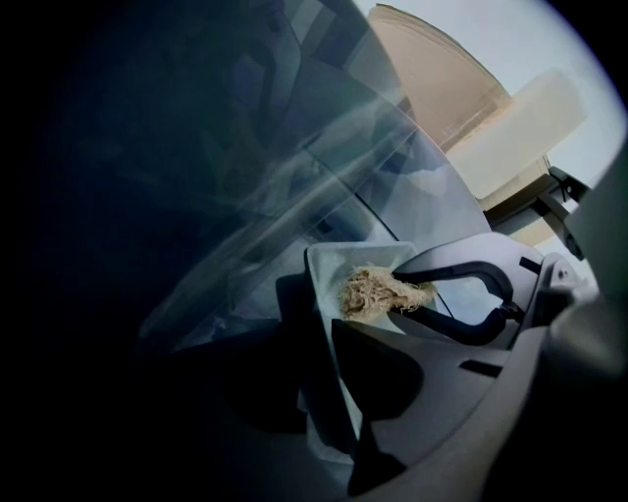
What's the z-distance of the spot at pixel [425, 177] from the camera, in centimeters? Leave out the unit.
15.3
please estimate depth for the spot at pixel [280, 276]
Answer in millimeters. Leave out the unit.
123
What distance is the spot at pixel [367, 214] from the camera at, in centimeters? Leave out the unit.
22.6
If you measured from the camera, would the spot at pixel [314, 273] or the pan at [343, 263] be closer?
spot at pixel [314, 273]
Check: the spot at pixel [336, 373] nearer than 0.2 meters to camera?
Yes.
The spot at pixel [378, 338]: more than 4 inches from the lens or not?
No.
